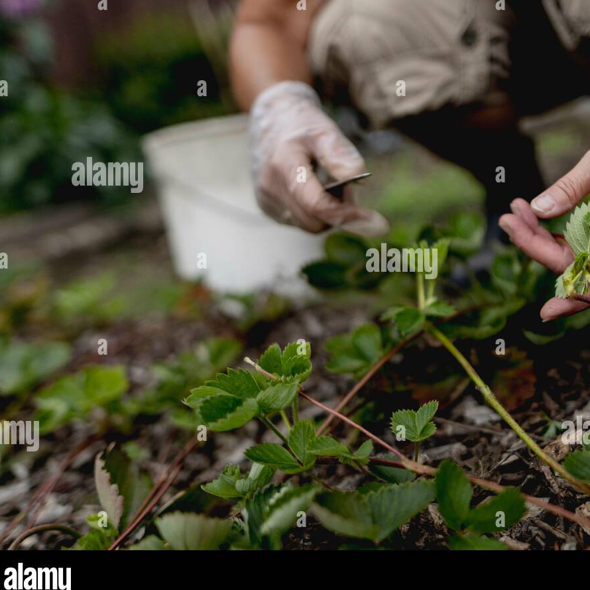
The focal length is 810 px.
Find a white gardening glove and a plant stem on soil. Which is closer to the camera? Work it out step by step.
White gardening glove: pixel (292, 158), depth ≈ 81.0 cm
Plant stem on soil: pixel (531, 443), depth ≈ 59.0 cm
Comparison: 59.0 < 81.0
Answer: plant stem on soil
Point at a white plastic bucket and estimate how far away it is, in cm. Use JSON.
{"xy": [223, 212], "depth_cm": 125.0}
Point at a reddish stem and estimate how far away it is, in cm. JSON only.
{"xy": [530, 499], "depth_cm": 54.1}
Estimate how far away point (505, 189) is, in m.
1.10
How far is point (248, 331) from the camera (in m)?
1.05
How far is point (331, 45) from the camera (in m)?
1.01
